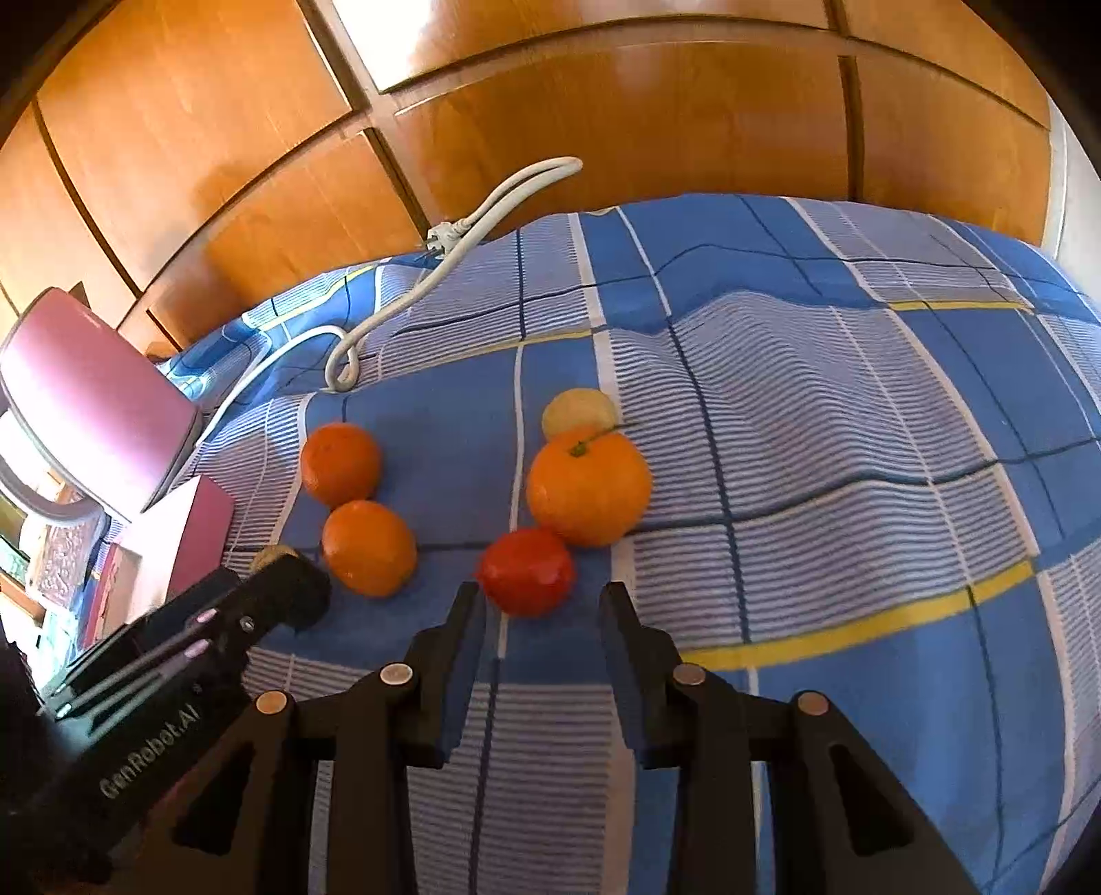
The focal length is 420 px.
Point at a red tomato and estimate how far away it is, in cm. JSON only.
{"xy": [525, 570], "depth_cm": 12.4}
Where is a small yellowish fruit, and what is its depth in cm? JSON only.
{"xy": [575, 408], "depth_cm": 15.5}
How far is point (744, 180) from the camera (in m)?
0.255
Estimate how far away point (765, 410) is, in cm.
14.8
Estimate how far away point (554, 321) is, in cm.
21.9
